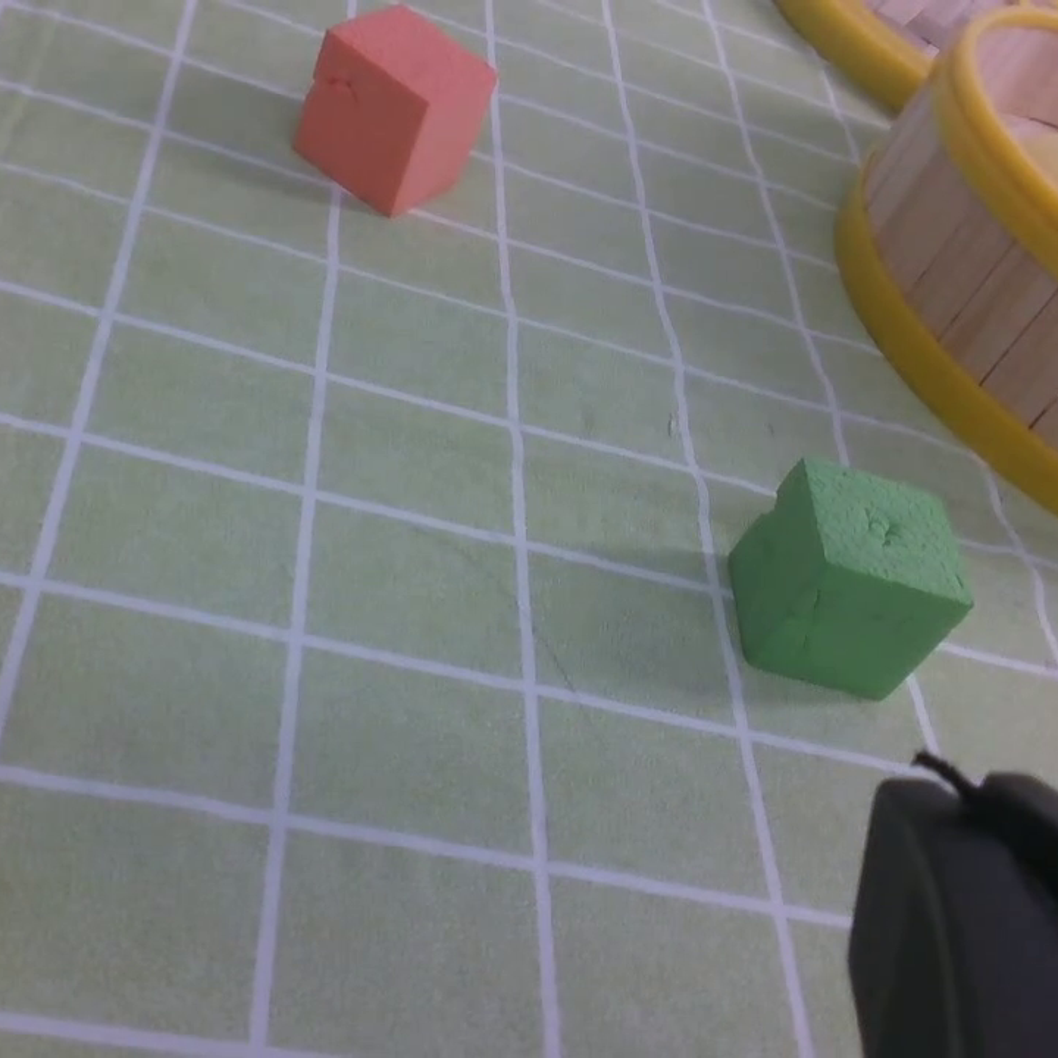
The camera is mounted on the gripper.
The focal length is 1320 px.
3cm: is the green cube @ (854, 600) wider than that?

yes

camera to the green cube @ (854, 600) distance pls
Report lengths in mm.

Somewhere near 267mm.

